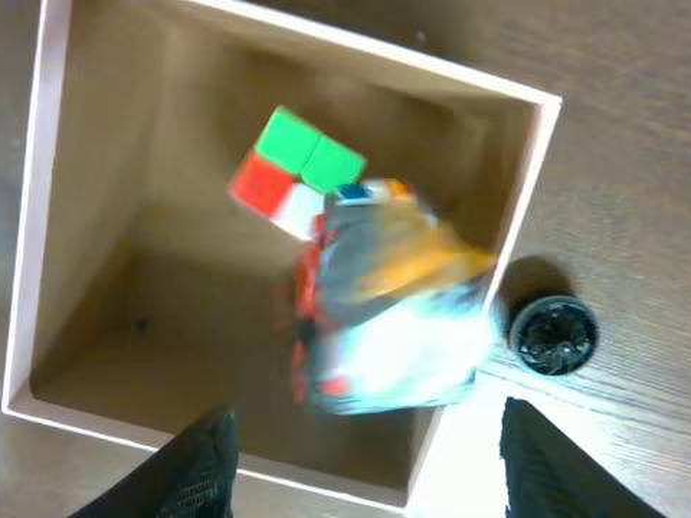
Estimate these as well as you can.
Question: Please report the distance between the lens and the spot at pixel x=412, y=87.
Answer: 0.223 metres

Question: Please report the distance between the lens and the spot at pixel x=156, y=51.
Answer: 0.249 metres

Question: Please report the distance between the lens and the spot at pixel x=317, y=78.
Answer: 0.263 metres

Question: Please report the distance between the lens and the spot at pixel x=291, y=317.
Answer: 0.296 metres

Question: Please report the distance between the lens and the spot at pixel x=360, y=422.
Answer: 0.258 metres

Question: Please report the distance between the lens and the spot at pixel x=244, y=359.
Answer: 0.302 metres

